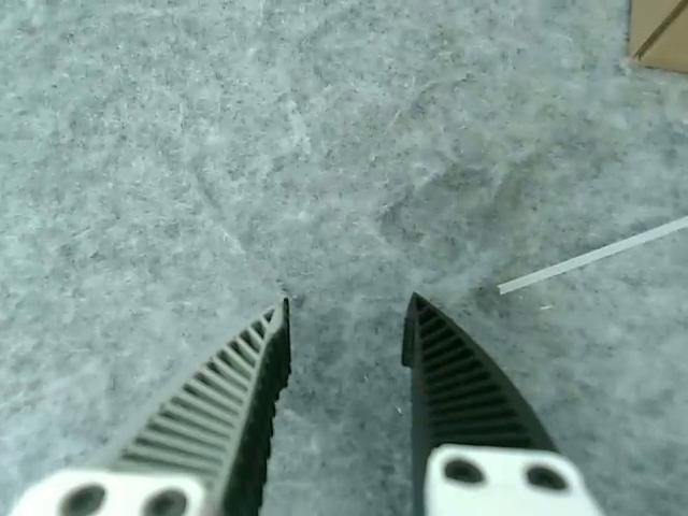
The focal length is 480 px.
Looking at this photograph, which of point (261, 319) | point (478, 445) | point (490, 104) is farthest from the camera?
point (490, 104)

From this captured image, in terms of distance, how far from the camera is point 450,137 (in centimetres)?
16.4

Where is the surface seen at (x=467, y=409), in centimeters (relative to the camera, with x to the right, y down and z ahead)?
(2.3, 2.8, 9.2)

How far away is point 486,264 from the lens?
0.152 metres

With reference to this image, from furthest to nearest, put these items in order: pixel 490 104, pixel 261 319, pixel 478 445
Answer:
pixel 490 104 → pixel 261 319 → pixel 478 445

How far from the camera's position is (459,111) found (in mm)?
166

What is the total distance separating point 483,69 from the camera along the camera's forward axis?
17.1cm

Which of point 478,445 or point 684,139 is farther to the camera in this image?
point 684,139

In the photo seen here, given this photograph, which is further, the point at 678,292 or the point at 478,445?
the point at 678,292

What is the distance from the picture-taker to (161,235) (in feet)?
0.515

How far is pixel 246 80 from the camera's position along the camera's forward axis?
0.562 feet

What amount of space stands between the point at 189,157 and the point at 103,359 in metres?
0.070

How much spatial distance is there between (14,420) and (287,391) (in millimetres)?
82

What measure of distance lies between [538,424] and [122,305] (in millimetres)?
123

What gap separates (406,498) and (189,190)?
11.5 centimetres

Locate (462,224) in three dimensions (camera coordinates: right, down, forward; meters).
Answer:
(0.038, -0.012, 0.155)

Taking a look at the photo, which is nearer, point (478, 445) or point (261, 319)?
point (478, 445)

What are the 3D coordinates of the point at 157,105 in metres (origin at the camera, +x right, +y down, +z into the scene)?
(-0.065, -0.055, 0.170)

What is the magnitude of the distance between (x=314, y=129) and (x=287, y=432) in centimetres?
9.8

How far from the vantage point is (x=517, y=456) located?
77 mm

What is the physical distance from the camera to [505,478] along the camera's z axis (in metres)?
0.073

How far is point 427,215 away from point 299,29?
0.277 ft

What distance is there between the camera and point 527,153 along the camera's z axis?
0.530 ft
